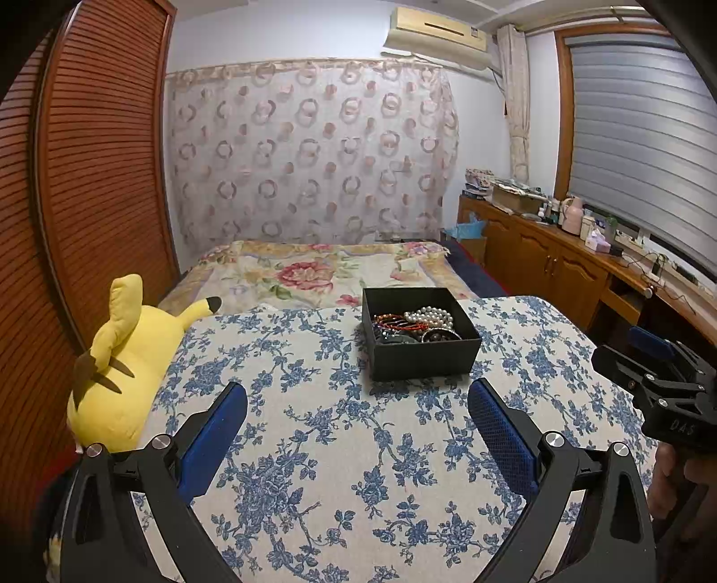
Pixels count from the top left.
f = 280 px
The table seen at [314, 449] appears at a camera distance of 23.5 cm.
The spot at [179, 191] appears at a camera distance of 171.9 cm.
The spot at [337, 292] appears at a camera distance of 106.8 cm.
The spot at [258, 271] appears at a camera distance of 121.1 cm.
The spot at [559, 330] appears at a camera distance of 40.3 cm.
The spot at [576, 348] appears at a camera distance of 35.7 cm.
